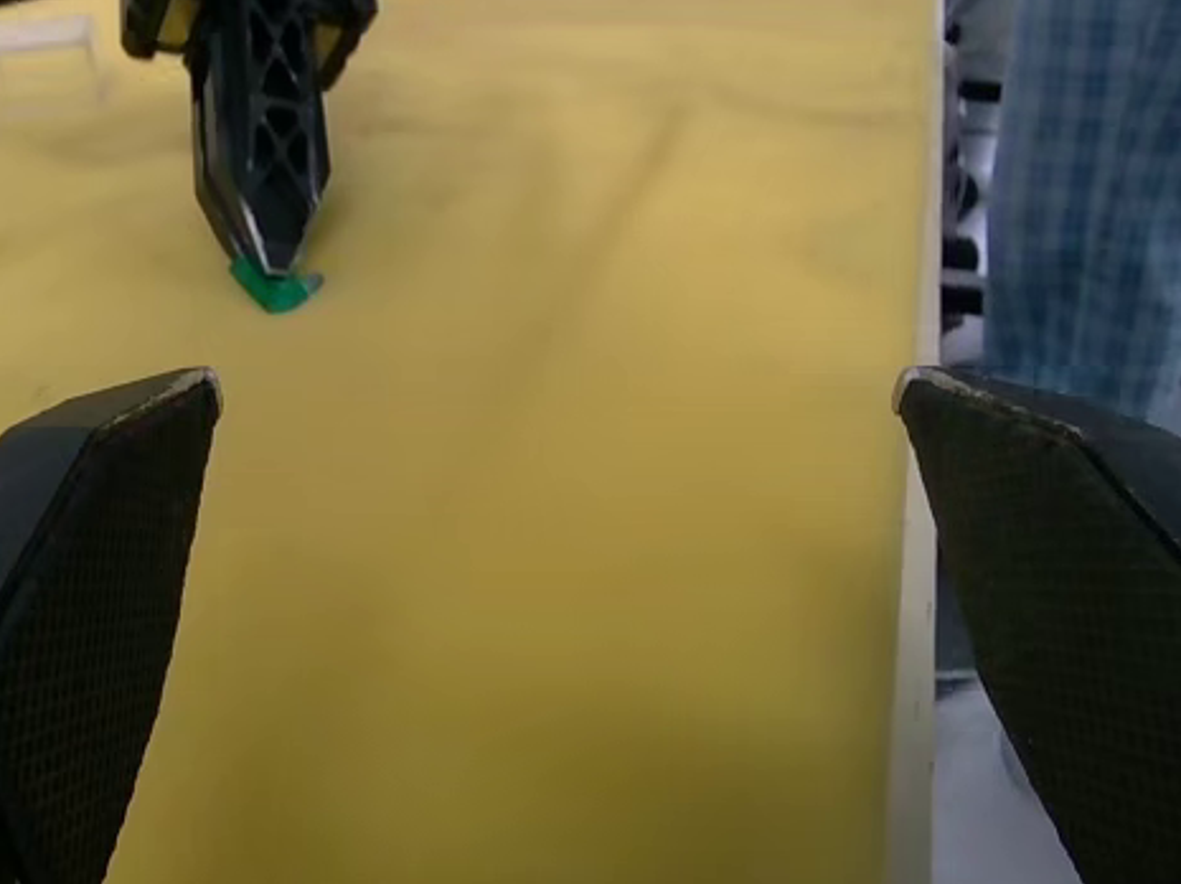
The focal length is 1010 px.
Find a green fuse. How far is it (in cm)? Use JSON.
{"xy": [288, 293], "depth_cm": 22.5}
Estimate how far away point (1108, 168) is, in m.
0.767
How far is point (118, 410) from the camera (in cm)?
8.3
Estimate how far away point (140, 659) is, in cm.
8.0
